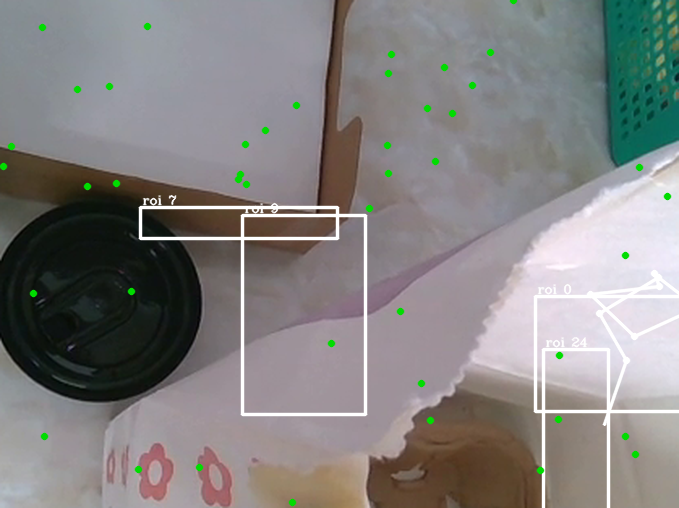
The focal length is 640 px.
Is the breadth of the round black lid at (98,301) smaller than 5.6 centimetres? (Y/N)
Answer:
N
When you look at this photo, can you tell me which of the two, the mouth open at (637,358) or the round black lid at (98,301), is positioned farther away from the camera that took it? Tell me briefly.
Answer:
Farther: the round black lid
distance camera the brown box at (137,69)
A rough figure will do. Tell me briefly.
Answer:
33 centimetres.
